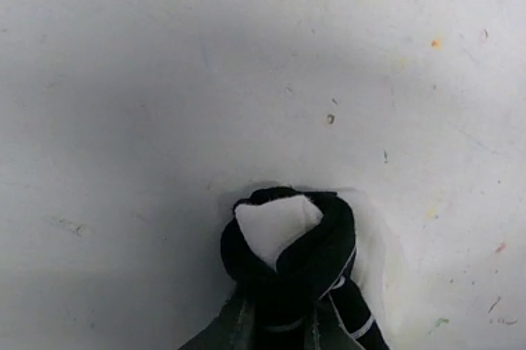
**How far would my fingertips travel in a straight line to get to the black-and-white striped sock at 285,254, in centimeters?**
Close to 2.1 centimeters.

